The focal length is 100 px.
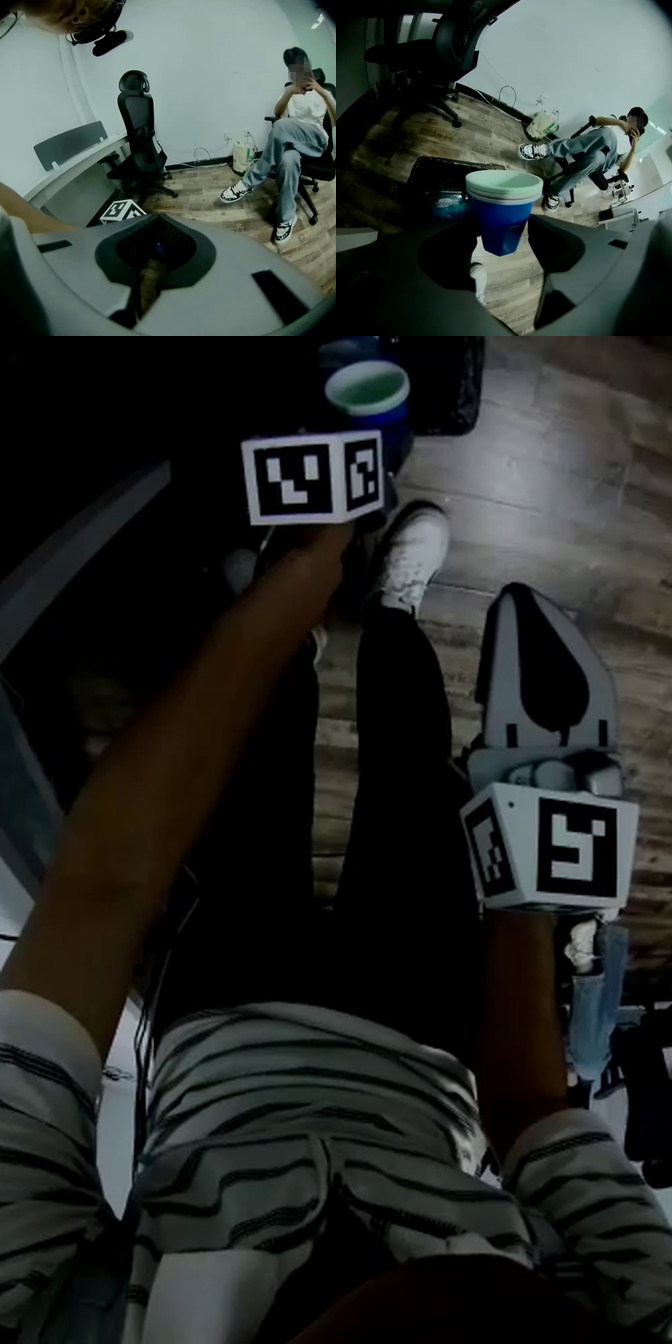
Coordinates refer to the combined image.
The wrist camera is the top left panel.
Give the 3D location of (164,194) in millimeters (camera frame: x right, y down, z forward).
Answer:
(-40, 304, 1114)

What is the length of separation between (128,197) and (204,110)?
140.6 cm

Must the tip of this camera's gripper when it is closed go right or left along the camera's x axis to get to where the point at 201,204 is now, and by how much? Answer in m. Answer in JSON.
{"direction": "right", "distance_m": 0.327}

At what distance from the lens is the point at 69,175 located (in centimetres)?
30.6

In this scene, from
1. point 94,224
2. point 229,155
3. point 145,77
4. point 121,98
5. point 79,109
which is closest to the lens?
point 121,98

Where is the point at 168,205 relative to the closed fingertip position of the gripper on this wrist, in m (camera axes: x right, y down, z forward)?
(0.028, 0.325, 0.851)

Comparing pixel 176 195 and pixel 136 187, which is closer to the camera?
pixel 176 195

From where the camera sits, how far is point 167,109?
104.3 cm

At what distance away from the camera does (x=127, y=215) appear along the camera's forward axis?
0.641ft

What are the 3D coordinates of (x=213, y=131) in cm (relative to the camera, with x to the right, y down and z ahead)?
(54.4, -43.5, 109.0)

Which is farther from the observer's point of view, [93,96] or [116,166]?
[93,96]

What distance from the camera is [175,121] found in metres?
1.107

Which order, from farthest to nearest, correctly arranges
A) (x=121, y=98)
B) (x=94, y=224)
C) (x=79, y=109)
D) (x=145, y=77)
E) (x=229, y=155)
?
(x=229, y=155) > (x=94, y=224) > (x=79, y=109) > (x=145, y=77) > (x=121, y=98)

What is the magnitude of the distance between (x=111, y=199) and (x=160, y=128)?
113.4 centimetres

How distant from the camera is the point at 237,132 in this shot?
1.037 metres

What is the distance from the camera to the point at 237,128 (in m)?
1.013

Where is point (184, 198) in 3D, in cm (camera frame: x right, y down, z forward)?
(16.5, 31.0, 98.5)

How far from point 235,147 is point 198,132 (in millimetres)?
458

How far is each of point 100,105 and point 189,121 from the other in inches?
46.10

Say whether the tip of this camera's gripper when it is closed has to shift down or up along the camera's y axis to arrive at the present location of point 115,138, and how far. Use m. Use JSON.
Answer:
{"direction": "up", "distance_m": 0.239}

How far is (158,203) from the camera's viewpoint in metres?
1.015

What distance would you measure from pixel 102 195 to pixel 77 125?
3.010 ft

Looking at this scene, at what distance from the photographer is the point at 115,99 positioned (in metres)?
0.977

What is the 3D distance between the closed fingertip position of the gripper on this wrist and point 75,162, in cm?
43.6

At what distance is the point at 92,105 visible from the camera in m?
0.932

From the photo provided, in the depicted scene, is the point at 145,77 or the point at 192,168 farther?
the point at 192,168

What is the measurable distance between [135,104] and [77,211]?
3.875ft
